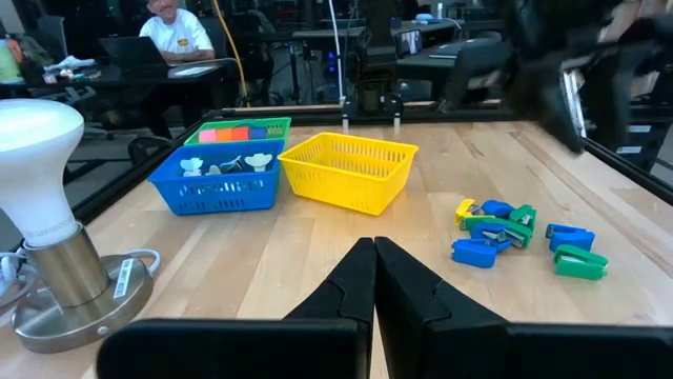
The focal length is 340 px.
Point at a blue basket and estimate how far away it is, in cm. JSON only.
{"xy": [242, 191], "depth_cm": 41.1}
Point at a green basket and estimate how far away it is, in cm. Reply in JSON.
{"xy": [277, 125], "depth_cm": 58.8}
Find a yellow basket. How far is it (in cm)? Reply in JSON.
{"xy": [355, 187], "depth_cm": 39.4}
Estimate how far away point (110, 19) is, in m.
2.722
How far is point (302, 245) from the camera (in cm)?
36.1
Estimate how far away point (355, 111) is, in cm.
72.1
